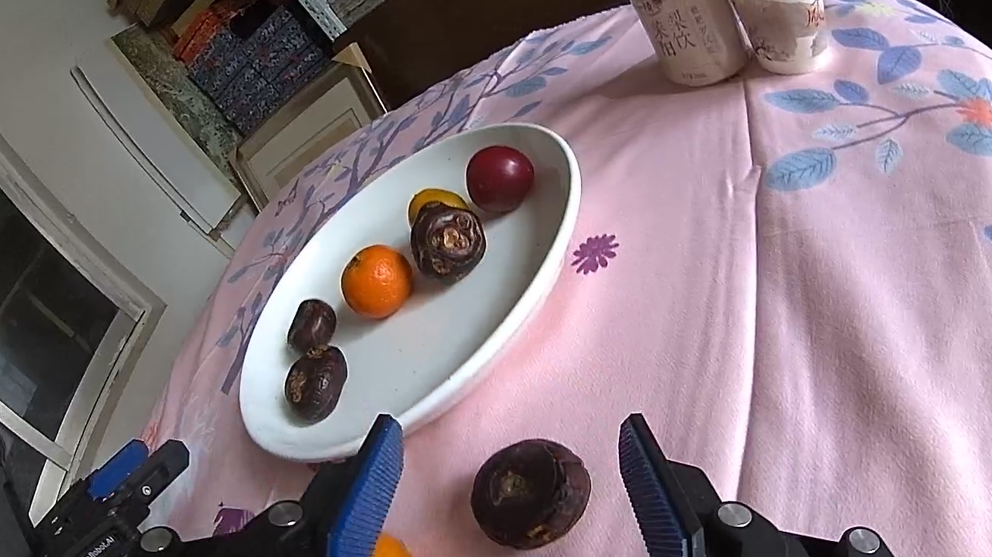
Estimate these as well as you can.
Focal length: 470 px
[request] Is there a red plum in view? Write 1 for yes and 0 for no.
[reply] 1
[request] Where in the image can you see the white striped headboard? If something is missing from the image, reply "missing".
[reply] missing
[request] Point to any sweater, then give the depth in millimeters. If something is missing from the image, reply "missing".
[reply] missing
